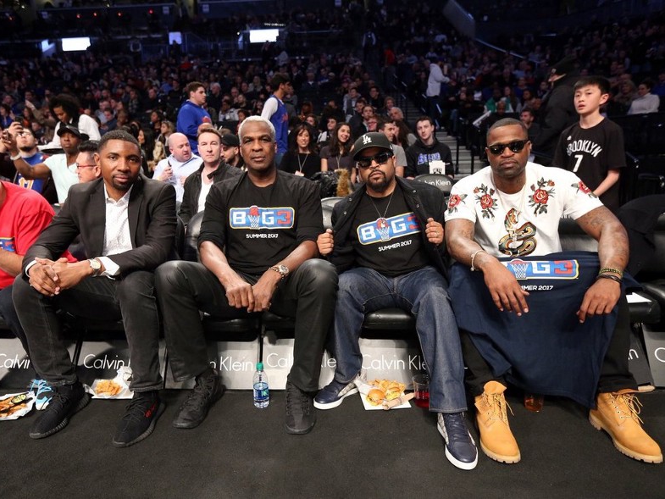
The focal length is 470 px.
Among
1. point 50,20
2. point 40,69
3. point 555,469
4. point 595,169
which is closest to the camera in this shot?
point 555,469

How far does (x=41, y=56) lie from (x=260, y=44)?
975 cm

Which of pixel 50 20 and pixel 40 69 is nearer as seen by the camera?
pixel 40 69

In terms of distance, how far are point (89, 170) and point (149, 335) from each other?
1.94m

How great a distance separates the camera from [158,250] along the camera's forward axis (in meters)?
2.69

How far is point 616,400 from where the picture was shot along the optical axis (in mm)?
2274

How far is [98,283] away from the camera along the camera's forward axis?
272 centimetres

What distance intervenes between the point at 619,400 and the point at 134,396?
2457mm

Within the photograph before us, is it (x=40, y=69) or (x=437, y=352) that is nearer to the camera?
(x=437, y=352)

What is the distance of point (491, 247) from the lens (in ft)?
8.64

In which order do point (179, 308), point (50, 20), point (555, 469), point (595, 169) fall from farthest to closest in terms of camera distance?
point (50, 20) → point (595, 169) → point (179, 308) → point (555, 469)

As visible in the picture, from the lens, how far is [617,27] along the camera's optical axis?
1356cm

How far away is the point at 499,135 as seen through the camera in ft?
8.05

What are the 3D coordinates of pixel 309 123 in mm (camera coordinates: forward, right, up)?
(8126, -392, 2168)

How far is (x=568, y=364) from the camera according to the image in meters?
2.36

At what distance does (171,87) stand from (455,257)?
1510cm

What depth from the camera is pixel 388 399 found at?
8.53 feet

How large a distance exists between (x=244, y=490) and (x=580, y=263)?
1874 mm

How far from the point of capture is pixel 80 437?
2379 millimetres

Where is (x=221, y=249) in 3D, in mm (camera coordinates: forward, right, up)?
(2861, -670, 0)

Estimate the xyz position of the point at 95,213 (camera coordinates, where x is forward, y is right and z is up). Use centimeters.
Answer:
(279, -140, 21)

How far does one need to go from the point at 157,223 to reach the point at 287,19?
21.0m
